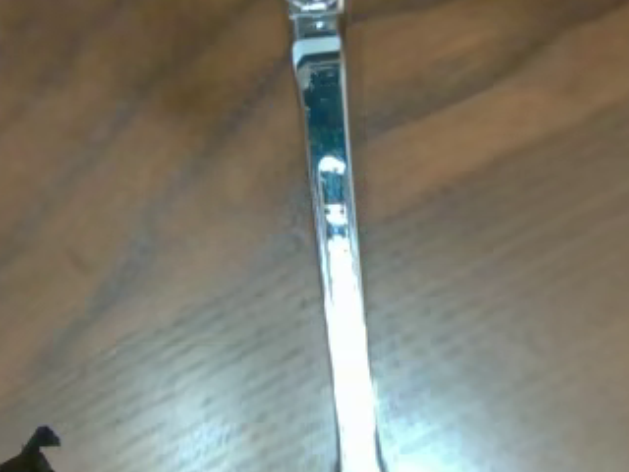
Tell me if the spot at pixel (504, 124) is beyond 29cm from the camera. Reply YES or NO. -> NO
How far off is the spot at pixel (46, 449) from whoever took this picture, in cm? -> Roughly 17.1cm from the viewpoint.
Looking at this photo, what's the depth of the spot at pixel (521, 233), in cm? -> Approximately 15.2cm.
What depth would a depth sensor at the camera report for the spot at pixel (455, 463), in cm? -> It's roughly 16.9cm from the lens.
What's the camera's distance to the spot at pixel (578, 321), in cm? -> About 15.7cm from the camera.
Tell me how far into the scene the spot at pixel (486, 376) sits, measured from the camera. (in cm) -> Looks like 16.2cm.
